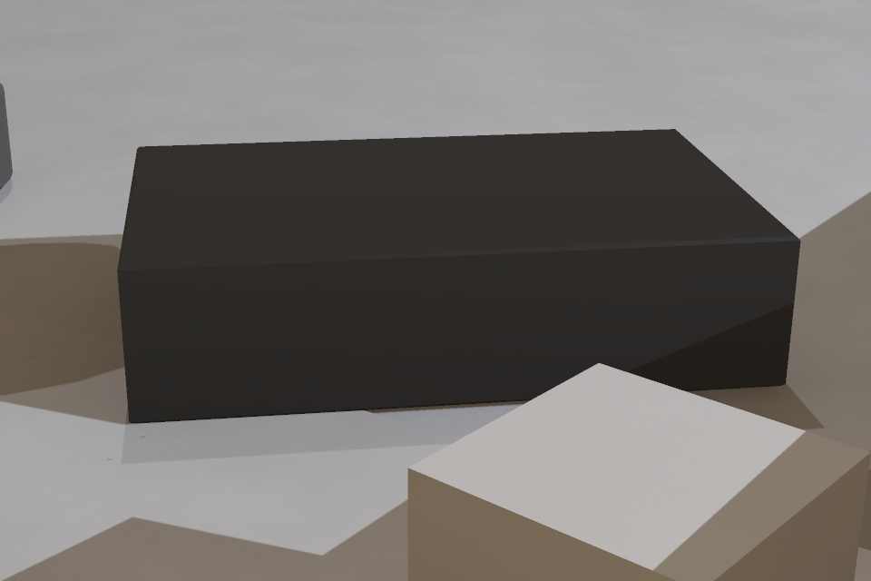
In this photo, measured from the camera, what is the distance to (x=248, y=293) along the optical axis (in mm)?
299

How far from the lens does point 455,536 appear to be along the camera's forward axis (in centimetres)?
19.3

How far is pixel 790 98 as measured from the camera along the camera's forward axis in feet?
1.905

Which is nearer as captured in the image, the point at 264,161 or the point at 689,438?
the point at 689,438

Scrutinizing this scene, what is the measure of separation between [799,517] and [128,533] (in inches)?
5.16

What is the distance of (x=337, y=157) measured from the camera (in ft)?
1.204

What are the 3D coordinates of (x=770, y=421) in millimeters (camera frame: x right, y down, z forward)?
(48, 19, 209)

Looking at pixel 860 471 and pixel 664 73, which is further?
pixel 664 73

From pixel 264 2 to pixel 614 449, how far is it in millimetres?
605

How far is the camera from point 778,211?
1.468ft

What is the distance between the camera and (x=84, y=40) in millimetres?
675

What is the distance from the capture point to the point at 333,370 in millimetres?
308

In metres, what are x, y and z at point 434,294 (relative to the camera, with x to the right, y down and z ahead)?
(0.000, 0.001, 0.305)

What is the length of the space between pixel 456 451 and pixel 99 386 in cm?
14.7

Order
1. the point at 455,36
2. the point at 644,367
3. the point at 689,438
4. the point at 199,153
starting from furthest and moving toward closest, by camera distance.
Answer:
the point at 455,36 > the point at 199,153 > the point at 644,367 > the point at 689,438

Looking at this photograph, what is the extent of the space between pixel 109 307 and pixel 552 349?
0.123 m

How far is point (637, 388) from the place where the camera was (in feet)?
0.719
